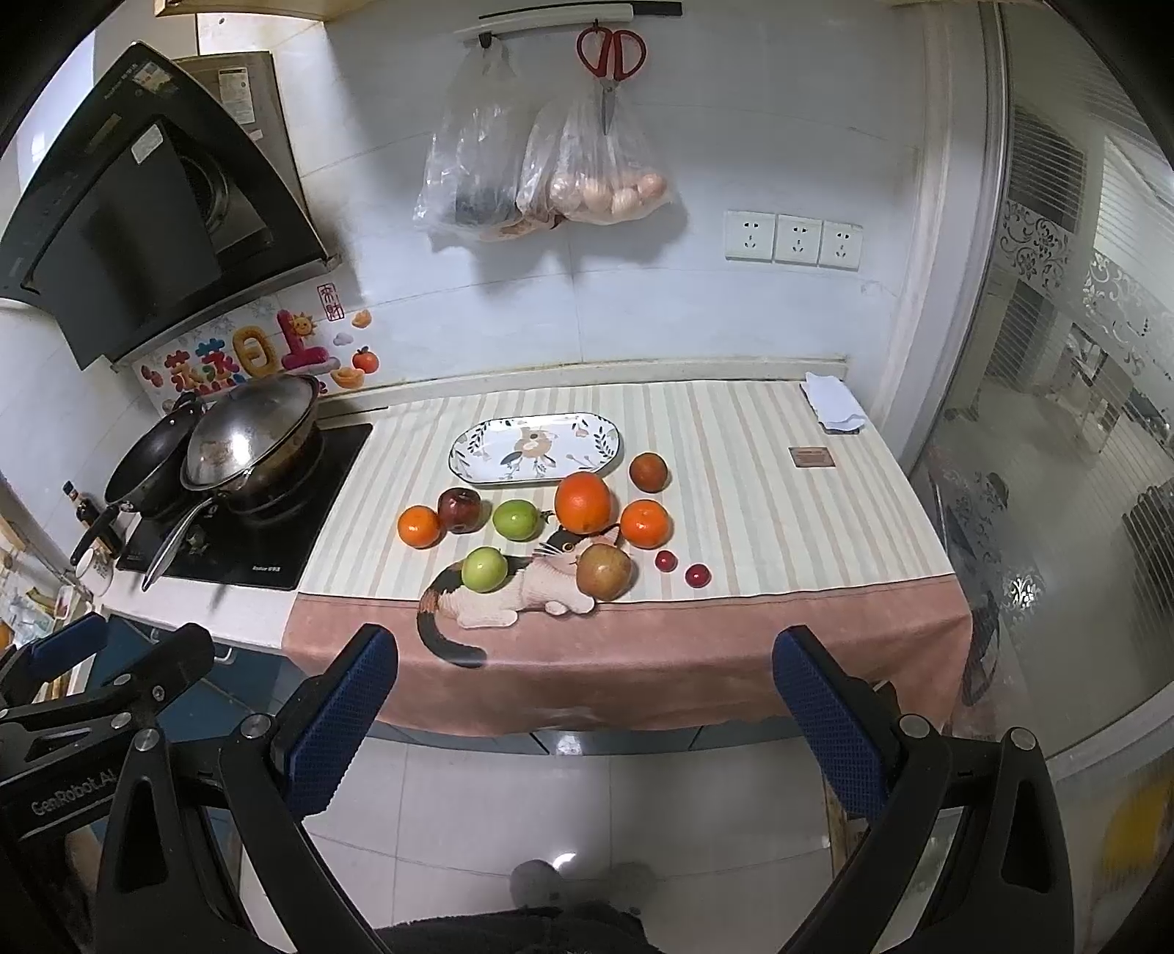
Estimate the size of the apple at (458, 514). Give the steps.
Real span ~ 6.3 cm
Endpoints: (458, 487), (458, 533)
Span in pixels = 533 - 487 = 46 px
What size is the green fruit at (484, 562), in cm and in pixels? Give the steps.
Real span ~ 5.6 cm
Endpoints: (484, 547), (484, 592)
Span in pixels = 592 - 547 = 45 px
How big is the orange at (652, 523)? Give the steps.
Real span ~ 6.5 cm
Endpoints: (620, 523), (671, 523)
Span in pixels = 671 - 620 = 51 px
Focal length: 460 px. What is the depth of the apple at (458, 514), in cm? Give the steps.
Depth = focal length * real span / span in pixels = 460 * 6.3 / 46 = 63.0 cm
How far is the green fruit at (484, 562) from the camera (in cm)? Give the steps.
Depth = focal length * real span / span in pixels = 460 * 5.6 / 45 = 57.2 cm
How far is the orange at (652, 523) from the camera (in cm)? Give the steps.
Depth = focal length * real span / span in pixels = 460 * 6.5 / 51 = 58.6 cm
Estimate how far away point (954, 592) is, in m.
0.473
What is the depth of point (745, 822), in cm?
89.2
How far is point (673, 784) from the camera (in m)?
0.994
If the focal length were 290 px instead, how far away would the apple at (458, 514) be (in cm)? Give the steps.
Depth = focal length * real span / span in pixels = 290 * 6.3 / 46 = 39.7 cm
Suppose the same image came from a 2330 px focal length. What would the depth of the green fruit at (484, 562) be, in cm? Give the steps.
Depth = focal length * real span / span in pixels = 2330 * 5.6 / 45 = 290.0 cm
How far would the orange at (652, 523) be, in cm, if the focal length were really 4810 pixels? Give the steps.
Depth = focal length * real span / span in pixels = 4810 * 6.5 / 51 = 613.0 cm
